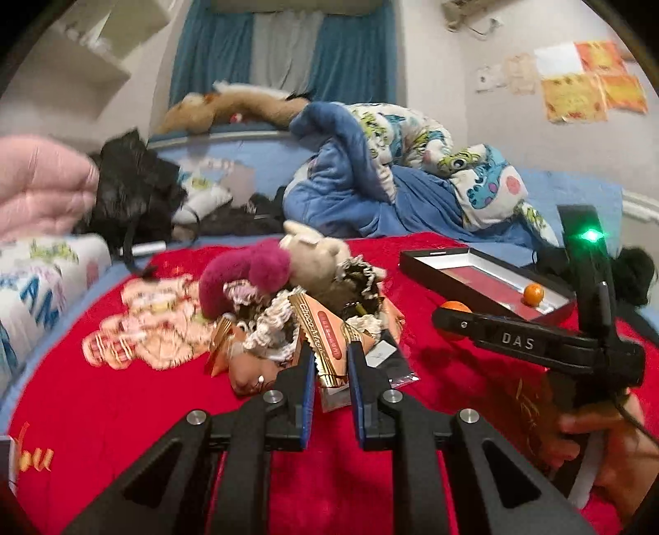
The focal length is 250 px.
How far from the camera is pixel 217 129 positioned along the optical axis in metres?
1.016

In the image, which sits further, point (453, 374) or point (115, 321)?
point (115, 321)

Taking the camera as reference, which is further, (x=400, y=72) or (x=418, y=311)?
(x=400, y=72)

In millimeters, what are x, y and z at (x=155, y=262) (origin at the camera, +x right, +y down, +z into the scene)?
(-430, -47, 515)

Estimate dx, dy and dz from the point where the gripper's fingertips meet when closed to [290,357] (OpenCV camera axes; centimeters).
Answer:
(-3.5, 3.3, 8.7)

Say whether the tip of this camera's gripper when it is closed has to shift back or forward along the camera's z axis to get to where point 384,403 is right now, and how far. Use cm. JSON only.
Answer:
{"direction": "back", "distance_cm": 5.8}

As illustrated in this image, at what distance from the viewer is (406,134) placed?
3.350ft

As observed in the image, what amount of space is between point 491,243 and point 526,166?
1.910 ft

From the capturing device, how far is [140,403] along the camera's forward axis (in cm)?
14.6

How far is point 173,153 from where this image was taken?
3.305 feet

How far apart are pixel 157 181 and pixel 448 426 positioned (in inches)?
44.74

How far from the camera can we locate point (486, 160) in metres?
0.878

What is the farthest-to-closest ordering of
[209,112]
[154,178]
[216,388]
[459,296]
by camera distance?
[209,112]
[154,178]
[459,296]
[216,388]

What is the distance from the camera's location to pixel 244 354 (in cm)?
19.3

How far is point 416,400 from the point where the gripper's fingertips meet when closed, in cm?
6.5

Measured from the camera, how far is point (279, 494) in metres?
0.105

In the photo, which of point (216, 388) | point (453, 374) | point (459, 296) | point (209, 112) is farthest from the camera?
point (209, 112)

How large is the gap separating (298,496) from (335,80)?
7.353 feet

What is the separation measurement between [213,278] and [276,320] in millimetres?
111

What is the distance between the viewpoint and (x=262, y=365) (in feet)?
0.623

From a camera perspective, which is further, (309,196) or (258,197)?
(258,197)

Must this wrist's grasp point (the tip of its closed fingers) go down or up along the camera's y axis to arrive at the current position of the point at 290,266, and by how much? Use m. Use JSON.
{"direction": "up", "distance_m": 0.049}

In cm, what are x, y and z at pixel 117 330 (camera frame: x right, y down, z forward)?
(-27.4, 6.4, 23.5)

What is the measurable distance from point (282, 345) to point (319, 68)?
2.139 metres

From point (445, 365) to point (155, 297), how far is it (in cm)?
41.8

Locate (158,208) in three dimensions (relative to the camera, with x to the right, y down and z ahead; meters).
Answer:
(-0.592, -0.252, 0.696)

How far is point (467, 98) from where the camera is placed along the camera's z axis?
1170 mm
